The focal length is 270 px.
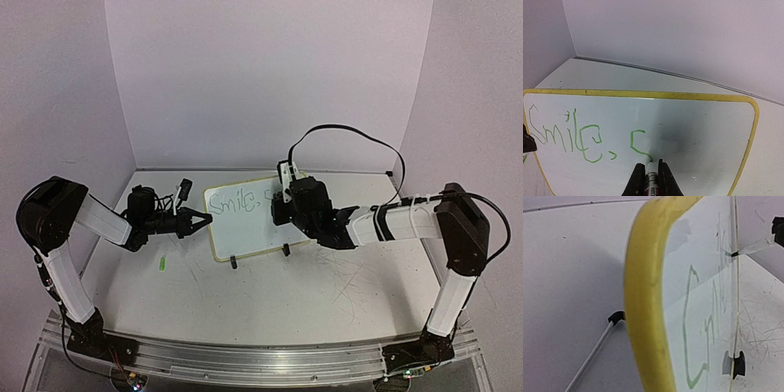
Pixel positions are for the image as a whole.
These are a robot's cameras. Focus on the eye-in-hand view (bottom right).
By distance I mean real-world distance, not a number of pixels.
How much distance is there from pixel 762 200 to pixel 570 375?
27.15 inches

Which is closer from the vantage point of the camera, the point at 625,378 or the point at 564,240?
the point at 625,378

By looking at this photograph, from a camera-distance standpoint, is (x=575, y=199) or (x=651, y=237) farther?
(x=575, y=199)

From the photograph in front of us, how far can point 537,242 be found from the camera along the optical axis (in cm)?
38.1

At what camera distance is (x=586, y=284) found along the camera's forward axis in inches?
13.79

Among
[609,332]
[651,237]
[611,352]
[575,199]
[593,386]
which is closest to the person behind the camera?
[651,237]

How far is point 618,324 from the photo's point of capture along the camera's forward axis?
315mm

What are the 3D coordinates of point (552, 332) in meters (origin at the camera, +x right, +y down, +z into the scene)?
(-0.108, 0.039, 0.267)

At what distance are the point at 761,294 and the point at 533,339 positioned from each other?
478 mm

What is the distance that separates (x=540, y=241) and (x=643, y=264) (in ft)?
1.26

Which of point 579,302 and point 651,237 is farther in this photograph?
point 579,302

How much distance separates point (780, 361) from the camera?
0.38 m

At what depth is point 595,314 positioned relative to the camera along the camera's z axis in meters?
0.31

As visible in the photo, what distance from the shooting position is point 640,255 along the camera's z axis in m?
0.05

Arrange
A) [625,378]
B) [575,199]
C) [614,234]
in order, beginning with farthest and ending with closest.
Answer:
[575,199] > [614,234] > [625,378]

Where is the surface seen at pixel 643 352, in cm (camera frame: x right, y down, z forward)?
(-0.2, 1.2, 5.4)

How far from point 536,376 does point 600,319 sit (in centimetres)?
11.0

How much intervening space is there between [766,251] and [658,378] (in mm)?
751

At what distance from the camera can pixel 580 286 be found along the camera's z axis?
34.2 cm

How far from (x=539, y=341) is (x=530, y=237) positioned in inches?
7.97

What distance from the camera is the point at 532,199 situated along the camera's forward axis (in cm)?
47.0

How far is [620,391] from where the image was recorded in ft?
0.80

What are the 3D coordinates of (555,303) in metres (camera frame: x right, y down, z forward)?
(-0.116, 0.010, 0.301)
